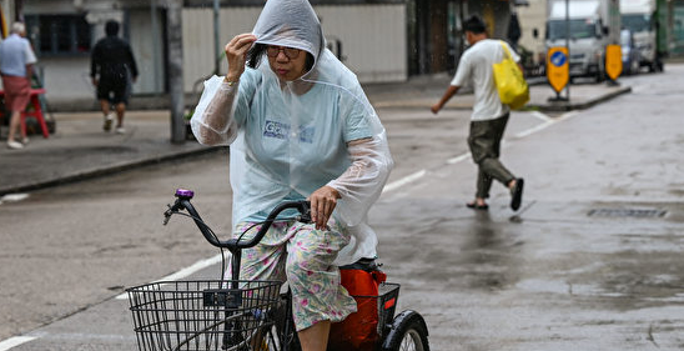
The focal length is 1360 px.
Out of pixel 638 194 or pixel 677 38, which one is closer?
pixel 638 194

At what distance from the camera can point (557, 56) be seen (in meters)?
28.3

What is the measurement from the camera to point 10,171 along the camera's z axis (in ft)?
52.2

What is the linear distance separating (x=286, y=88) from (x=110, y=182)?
36.1 feet

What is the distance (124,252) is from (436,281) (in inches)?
105

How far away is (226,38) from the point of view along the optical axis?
39.3m

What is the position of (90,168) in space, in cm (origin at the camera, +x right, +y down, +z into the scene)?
(-301, -9, 1624)

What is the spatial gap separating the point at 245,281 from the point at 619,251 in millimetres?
6248

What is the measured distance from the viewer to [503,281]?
28.8ft

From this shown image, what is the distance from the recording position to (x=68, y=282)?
896 cm

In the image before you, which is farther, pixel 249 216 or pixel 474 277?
pixel 474 277

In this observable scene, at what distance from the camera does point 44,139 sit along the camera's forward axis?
20597mm

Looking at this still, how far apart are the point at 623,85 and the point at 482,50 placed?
26.4 metres

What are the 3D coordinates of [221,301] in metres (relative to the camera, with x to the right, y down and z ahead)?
(-0.36, 0.37, 4.01)

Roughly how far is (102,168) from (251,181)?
466 inches

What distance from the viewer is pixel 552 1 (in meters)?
42.9

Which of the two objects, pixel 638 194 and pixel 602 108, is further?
pixel 602 108

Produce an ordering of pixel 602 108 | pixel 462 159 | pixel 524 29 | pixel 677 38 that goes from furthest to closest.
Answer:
pixel 677 38 > pixel 524 29 > pixel 602 108 > pixel 462 159

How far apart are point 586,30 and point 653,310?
34.6m

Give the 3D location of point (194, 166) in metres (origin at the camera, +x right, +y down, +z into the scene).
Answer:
(-1.86, -0.11, 17.06)

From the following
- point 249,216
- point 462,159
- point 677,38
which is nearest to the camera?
point 249,216

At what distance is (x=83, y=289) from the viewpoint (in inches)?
344

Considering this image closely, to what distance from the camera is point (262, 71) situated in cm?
462
